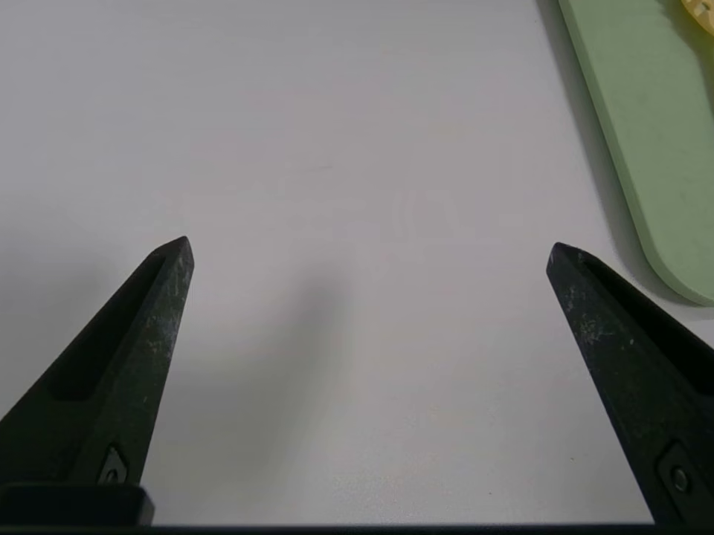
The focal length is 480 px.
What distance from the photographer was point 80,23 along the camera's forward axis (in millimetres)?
247

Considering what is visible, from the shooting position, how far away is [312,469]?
0.627ft

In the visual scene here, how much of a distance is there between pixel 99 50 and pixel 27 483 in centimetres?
25.0

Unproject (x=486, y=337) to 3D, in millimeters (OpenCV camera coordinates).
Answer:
(58, 32, 218)

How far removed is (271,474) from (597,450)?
138 millimetres

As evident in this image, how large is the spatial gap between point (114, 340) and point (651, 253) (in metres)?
0.236

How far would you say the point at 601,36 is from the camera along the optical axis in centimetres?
28.2

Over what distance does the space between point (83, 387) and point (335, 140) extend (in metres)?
0.191

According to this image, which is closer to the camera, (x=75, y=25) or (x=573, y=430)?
(x=573, y=430)

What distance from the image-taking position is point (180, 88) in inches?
9.49

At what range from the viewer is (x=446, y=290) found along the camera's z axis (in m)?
0.223

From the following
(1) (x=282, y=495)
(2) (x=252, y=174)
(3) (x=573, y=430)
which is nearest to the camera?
(1) (x=282, y=495)

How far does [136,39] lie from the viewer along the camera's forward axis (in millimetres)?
248

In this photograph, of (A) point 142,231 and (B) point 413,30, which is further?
(B) point 413,30

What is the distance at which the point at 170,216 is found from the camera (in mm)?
218

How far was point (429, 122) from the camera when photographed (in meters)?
0.252

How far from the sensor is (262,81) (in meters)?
0.248

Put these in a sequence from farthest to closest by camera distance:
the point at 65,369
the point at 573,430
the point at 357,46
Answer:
the point at 357,46
the point at 573,430
the point at 65,369

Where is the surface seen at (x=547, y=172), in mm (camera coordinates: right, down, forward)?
(97, -49, 251)

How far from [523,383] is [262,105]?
183mm

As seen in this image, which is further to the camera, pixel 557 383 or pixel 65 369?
pixel 557 383

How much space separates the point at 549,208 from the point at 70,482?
0.768ft

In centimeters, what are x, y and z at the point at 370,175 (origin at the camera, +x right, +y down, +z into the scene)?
(0.6, -4.5, 23.8)
